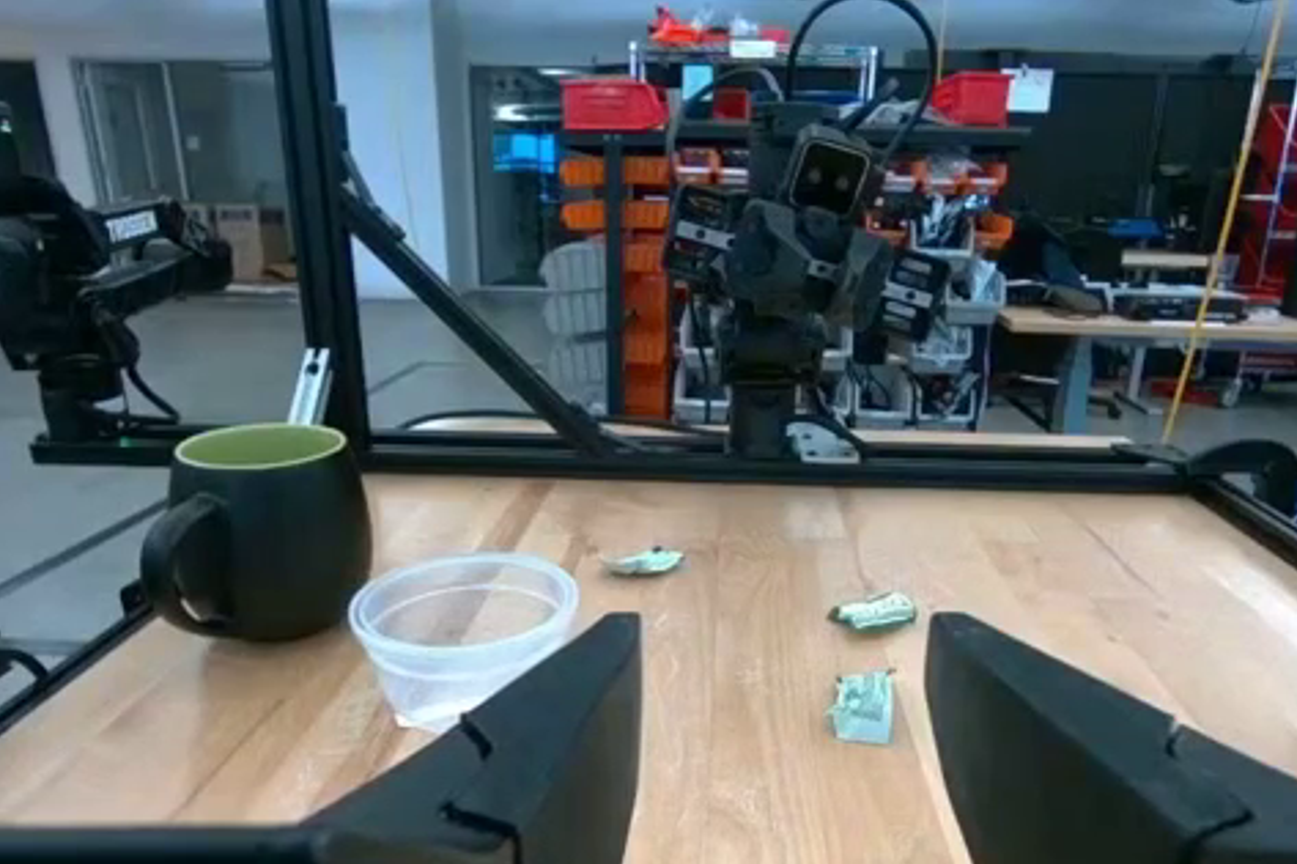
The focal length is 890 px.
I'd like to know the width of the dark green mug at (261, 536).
4.3 inches

